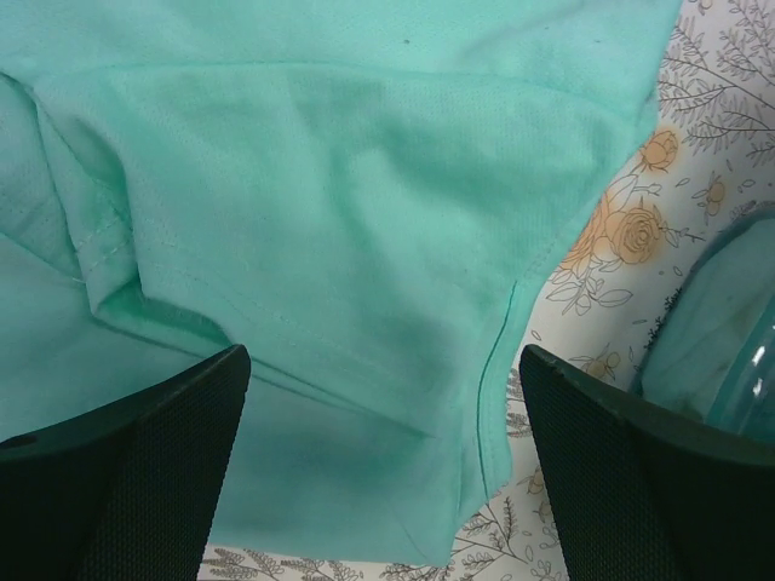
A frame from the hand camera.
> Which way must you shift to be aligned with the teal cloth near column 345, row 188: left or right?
left
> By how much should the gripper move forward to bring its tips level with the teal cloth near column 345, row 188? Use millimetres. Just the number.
47
